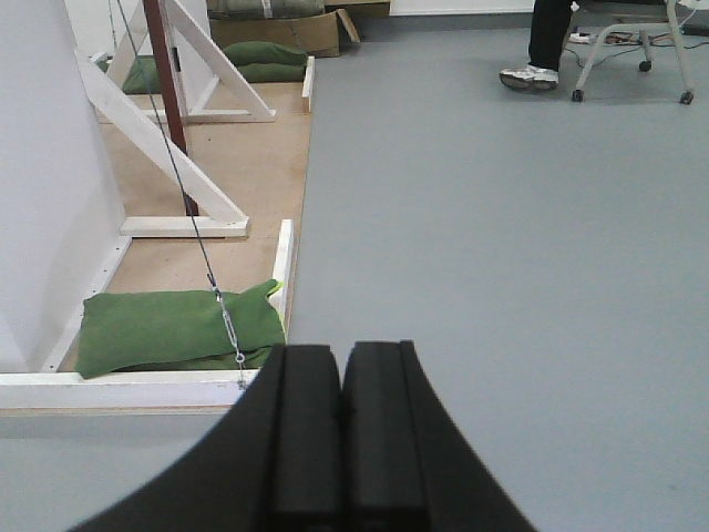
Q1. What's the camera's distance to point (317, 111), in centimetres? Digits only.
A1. 264.8

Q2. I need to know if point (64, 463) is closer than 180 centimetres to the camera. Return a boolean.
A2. True

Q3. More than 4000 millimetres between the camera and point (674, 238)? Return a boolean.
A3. False

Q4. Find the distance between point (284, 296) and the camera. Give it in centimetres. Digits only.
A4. 143.6

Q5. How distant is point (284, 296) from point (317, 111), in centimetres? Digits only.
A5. 143.8

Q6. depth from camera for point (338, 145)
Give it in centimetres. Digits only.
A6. 232.3

